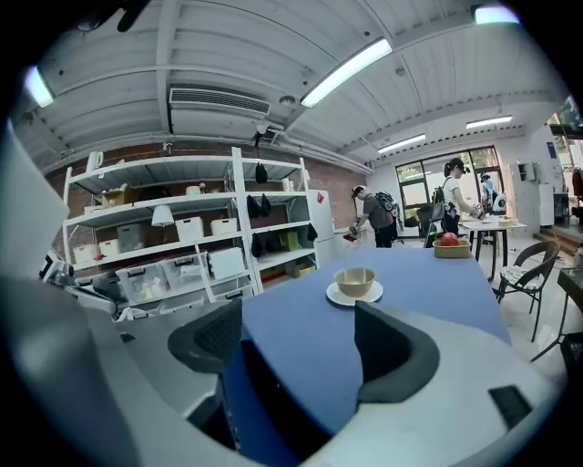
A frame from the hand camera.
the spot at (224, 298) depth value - 1186 mm
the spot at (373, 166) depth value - 4320 mm
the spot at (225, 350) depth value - 63 mm
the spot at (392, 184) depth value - 4112 mm
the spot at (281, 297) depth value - 417 mm
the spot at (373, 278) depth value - 333 mm
